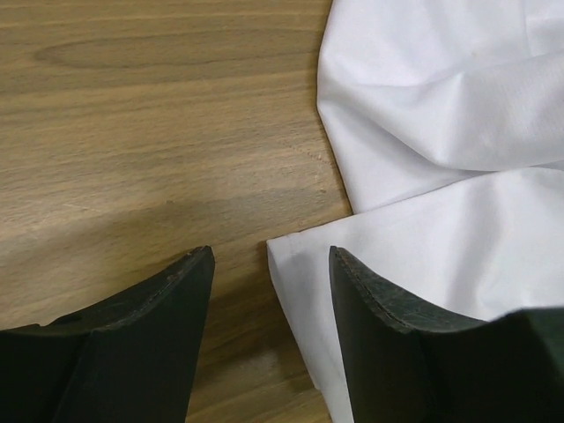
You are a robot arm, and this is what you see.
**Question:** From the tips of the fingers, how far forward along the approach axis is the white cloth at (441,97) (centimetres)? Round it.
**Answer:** ~8cm

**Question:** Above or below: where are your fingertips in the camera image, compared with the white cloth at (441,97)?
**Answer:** below

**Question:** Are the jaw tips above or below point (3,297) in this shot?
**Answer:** above

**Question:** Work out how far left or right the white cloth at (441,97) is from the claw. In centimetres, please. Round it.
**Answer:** right: 9cm

